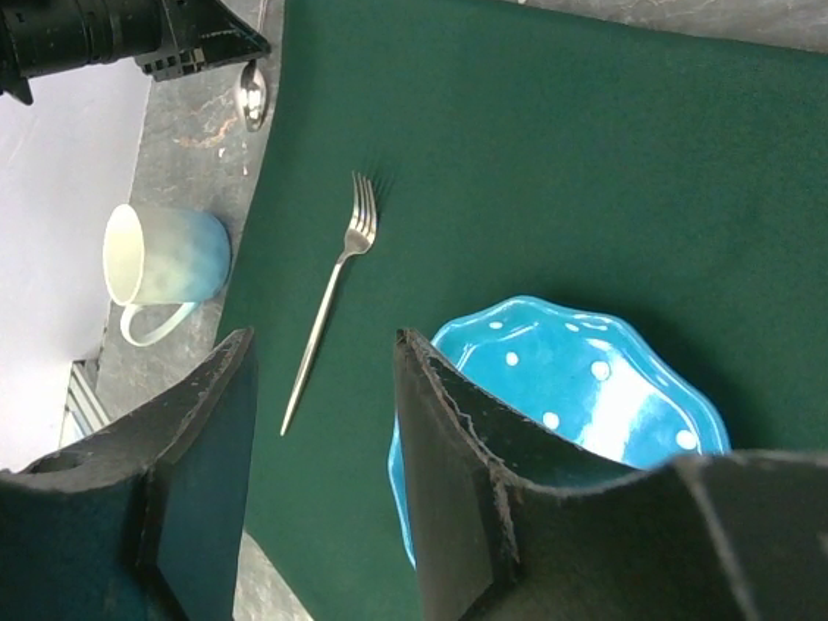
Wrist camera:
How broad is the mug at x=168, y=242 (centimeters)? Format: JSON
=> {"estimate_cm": 11.0}
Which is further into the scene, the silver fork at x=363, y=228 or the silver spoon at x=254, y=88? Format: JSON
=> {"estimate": "silver spoon"}
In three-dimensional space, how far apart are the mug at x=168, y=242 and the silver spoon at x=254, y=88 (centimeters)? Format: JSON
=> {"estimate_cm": 15.3}
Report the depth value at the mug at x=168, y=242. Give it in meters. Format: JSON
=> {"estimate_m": 0.540}
